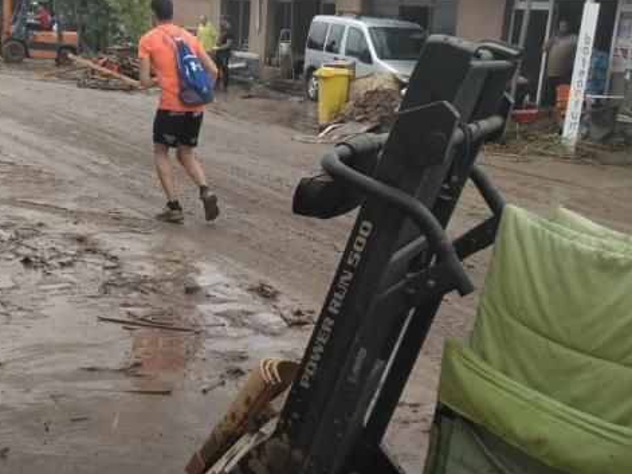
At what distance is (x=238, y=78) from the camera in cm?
2365

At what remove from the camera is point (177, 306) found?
18.8ft

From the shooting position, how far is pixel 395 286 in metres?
2.68

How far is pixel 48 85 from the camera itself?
19.7 meters

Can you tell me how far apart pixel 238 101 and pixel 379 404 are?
650 inches

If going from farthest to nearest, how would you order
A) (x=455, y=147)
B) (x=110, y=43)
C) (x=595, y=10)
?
(x=110, y=43) > (x=595, y=10) > (x=455, y=147)

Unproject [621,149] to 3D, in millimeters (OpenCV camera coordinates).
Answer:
(5007, -1415, 14786)

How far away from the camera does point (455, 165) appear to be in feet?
9.49

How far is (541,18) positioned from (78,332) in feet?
54.6

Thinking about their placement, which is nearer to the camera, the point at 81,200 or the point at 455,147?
the point at 455,147

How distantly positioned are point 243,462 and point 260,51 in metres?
27.0

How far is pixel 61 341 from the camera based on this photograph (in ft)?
16.5

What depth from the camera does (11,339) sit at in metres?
5.00

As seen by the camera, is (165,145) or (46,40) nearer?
(165,145)

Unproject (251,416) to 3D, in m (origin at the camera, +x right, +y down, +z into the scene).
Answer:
(-0.25, 0.68, 3.31)

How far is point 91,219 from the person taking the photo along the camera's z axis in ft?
25.4

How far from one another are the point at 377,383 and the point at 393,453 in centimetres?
133

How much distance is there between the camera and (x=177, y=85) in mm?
7407

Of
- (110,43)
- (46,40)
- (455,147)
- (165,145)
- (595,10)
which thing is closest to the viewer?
(455,147)

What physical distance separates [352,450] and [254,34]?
91.0 ft

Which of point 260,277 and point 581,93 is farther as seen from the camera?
point 581,93

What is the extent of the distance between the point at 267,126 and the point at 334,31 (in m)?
4.56

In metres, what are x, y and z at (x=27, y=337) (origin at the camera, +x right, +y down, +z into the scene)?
(-1.68, 0.59, 5.04)
